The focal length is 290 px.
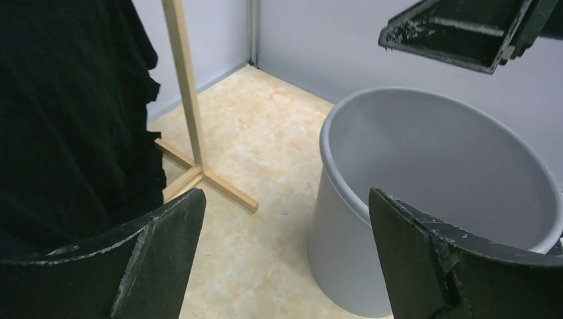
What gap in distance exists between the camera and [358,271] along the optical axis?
1.103 feet

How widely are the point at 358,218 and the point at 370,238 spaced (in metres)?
0.028

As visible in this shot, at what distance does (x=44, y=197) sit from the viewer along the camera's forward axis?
20.5 cm

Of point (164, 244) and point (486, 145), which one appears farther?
point (486, 145)

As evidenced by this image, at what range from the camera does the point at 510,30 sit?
17.5 centimetres

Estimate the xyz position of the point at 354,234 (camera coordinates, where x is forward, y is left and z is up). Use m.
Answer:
(0.288, -0.069, -0.075)

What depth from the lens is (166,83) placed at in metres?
0.706

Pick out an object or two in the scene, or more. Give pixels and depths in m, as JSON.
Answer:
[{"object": "bin", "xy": [432, 167], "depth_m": 0.408}]

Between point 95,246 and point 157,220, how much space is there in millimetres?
23

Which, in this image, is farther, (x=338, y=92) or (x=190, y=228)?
(x=338, y=92)

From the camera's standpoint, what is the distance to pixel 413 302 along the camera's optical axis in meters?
0.097

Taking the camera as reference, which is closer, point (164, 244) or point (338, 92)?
point (164, 244)

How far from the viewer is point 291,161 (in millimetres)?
641

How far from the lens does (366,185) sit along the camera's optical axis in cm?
46.3

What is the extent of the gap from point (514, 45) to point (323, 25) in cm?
62.3

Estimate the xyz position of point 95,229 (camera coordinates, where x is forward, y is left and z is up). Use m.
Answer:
(0.297, 0.199, -0.073)

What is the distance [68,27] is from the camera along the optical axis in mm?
257

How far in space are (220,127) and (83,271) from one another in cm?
65.4
